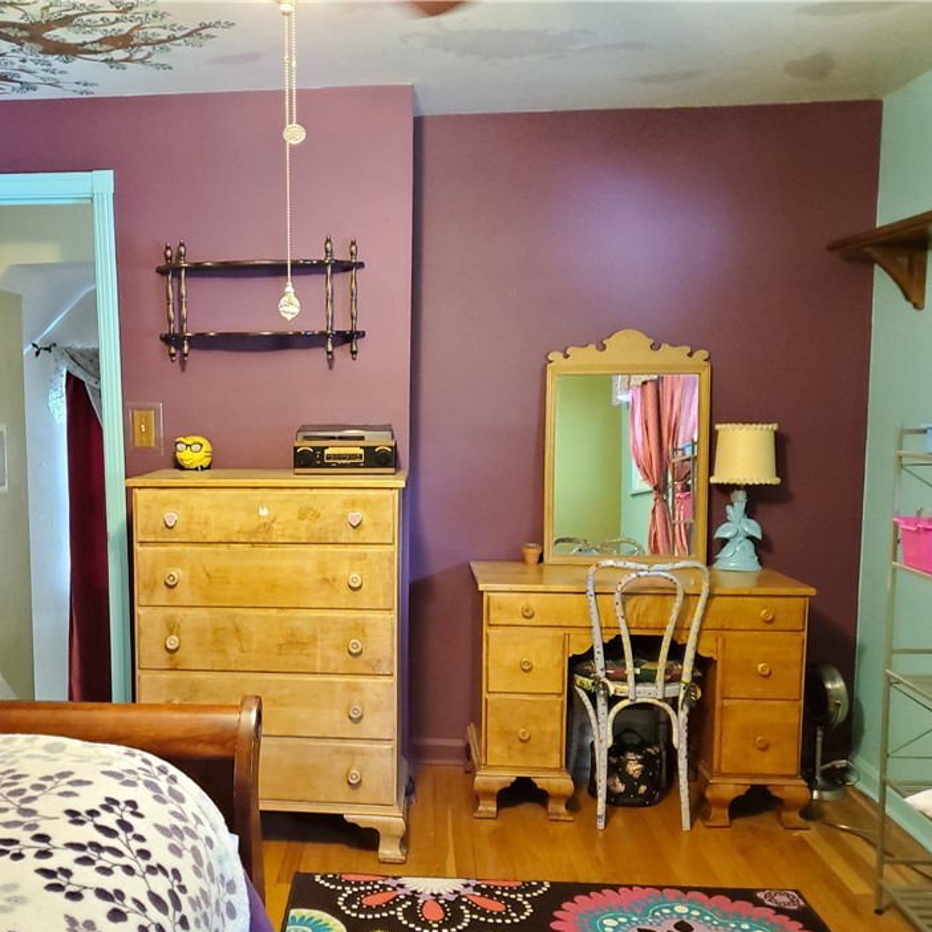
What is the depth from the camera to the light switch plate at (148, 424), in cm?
347.8
